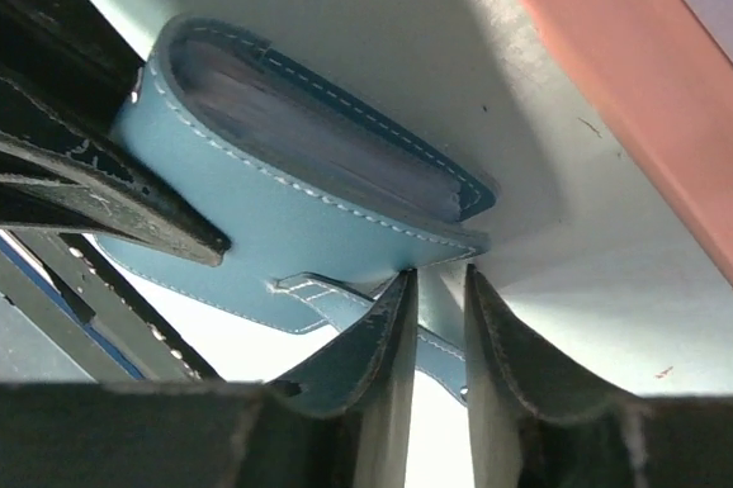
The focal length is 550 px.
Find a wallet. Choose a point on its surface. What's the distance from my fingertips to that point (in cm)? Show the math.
Where the fingertips would meet: pixel (438, 280), depth ≈ 14.9 cm
Wallet: pixel (337, 199), depth ≈ 11.0 cm
Forward = object depth − fingertip depth = 11.0 − 14.9 = -3.9 cm
Right of the fingertips ≈ -2.0 cm
Down from the fingertips ≈ -2.1 cm
Straight-line distance = √(forward² + right² + down²) = √((-3.9)² + (-2.0)² + (-2.1)²) = 4.9 cm
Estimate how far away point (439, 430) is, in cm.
20.5
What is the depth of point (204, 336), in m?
0.247
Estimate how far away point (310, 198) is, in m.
0.110
